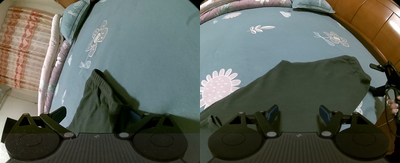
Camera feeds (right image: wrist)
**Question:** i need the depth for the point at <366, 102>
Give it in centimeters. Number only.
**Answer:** 27.0

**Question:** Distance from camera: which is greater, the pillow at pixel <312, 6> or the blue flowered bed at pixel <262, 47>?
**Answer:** pillow

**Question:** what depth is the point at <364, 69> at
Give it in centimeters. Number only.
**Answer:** 37.7

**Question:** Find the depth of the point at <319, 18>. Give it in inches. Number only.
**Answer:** 23.5

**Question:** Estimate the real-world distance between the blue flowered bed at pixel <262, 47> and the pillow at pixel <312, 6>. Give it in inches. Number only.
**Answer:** 27.1

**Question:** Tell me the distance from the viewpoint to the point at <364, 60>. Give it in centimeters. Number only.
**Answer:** 43.1

